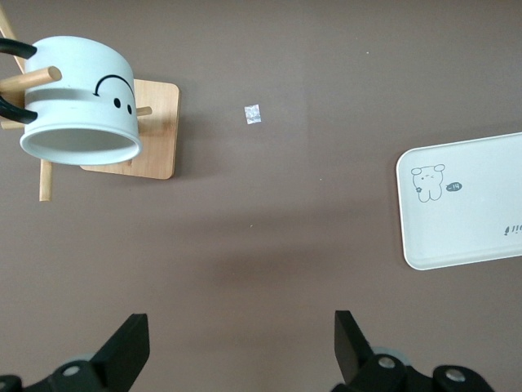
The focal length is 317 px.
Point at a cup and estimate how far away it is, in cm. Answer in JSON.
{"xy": [82, 107], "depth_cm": 25.1}
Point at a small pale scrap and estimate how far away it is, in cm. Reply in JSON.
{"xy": [253, 114], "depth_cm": 54.1}
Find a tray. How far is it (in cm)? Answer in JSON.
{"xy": [465, 205], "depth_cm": 55.9}
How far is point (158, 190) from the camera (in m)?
0.556
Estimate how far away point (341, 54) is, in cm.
52.7
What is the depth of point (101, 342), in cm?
59.3
